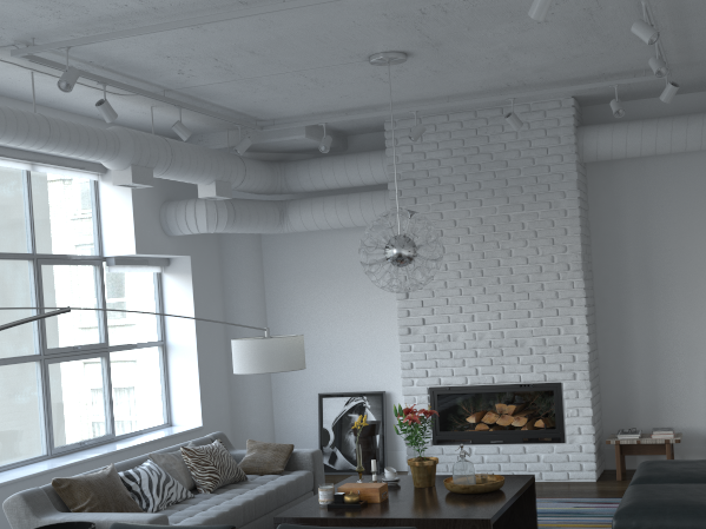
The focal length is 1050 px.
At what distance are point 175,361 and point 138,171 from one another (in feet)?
8.59

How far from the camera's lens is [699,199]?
353 inches

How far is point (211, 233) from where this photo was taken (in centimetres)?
1006

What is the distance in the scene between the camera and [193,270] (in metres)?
9.68

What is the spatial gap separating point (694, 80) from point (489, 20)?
118 inches

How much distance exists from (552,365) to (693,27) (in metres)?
3.19

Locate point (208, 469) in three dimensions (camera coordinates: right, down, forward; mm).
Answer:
(-996, 1408, 7118)

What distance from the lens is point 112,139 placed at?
728 centimetres

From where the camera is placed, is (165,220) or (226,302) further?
(226,302)

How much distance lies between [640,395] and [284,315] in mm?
3462

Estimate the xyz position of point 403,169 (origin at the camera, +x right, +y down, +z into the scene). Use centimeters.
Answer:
(45, -84, 925)

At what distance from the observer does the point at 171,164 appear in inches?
314

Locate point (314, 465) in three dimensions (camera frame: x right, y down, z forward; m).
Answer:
(-0.29, 1.51, 7.79)

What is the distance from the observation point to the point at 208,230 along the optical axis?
915 cm

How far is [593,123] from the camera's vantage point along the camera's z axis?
928cm

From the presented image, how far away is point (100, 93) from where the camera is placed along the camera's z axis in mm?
7443

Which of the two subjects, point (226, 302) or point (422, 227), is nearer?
point (422, 227)

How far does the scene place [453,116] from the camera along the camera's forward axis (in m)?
9.10

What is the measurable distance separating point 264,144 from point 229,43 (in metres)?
3.07

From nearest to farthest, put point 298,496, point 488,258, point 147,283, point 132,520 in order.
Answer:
point 132,520 → point 298,496 → point 488,258 → point 147,283

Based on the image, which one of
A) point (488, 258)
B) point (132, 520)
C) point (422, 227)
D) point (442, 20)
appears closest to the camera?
point (132, 520)

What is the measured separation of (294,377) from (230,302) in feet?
3.17
